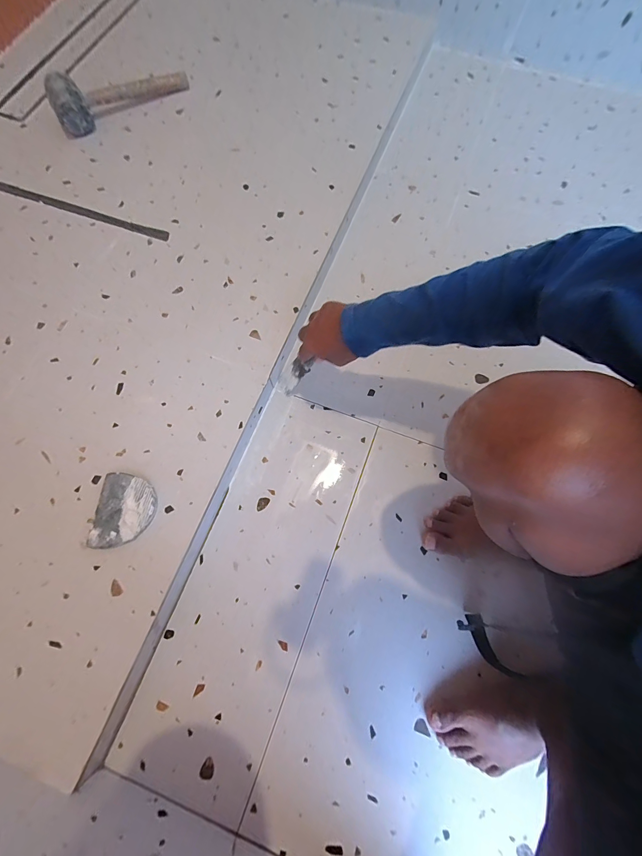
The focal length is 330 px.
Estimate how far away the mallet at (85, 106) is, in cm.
75.9
